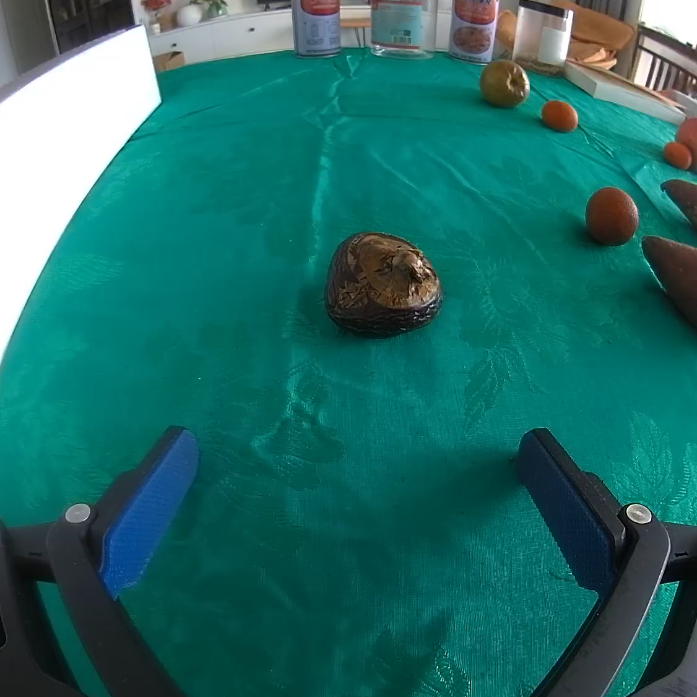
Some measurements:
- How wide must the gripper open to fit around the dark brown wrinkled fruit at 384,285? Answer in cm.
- Approximately 4.0 cm.
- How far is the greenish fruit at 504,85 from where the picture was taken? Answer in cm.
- 27.6 cm from the camera.
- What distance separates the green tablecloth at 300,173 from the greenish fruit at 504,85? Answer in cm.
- That's roughly 21.8 cm.
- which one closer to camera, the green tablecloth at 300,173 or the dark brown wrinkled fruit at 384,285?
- The dark brown wrinkled fruit is closer to the camera.
